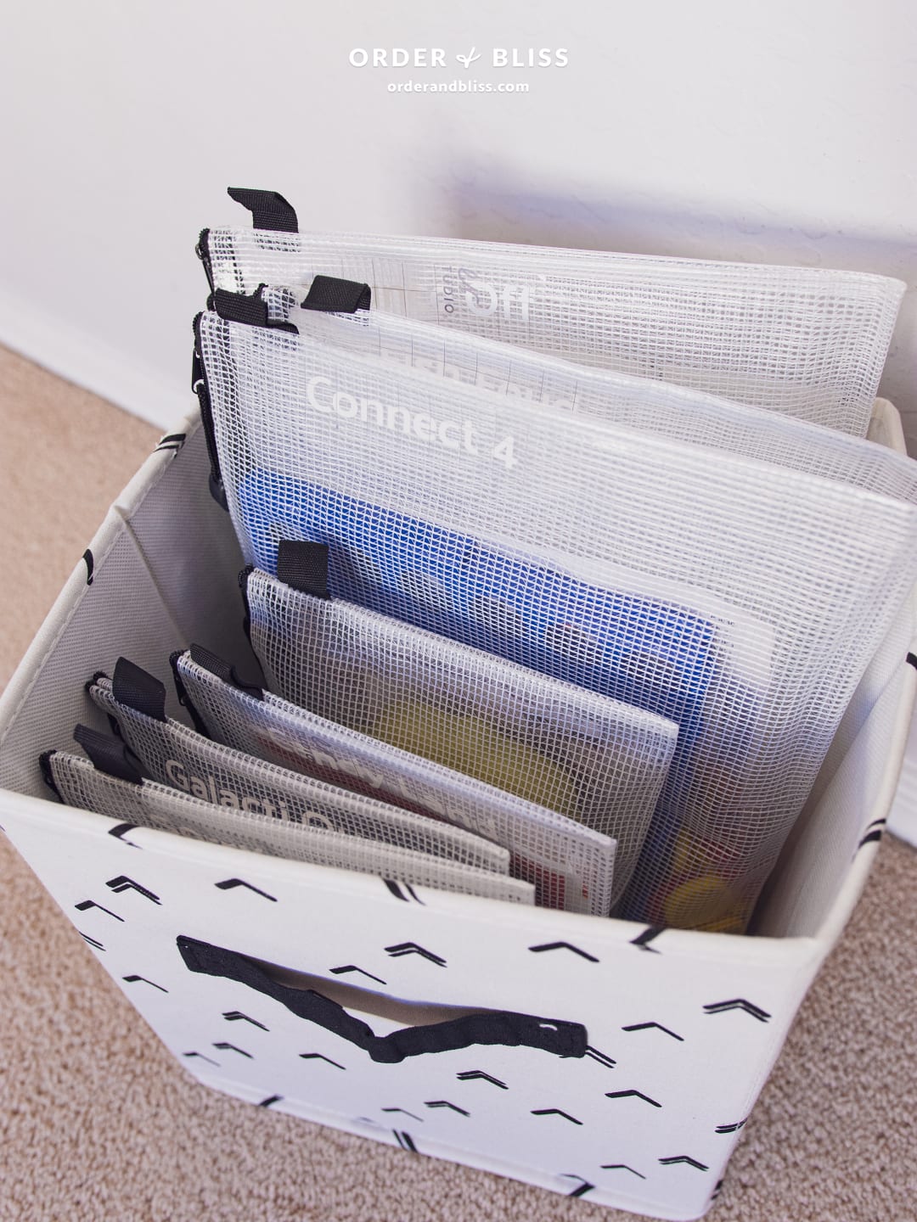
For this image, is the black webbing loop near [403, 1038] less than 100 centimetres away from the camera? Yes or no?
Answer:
Yes
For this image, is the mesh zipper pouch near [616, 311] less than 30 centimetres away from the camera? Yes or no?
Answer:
No
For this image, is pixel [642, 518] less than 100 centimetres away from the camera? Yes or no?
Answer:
Yes
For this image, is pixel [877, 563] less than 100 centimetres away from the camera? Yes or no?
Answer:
Yes
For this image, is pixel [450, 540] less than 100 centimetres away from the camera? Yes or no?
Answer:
Yes
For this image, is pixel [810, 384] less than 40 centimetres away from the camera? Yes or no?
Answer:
No
